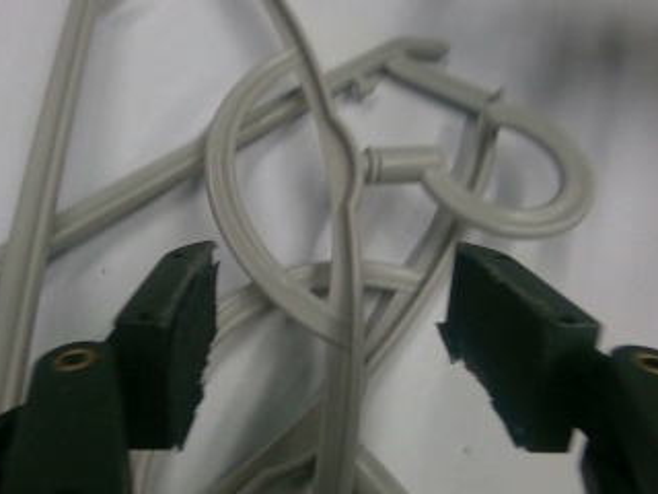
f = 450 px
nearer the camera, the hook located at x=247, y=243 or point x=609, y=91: the hook located at x=247, y=243
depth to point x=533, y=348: 0.075 meters
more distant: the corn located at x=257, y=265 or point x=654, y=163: can't see any corn
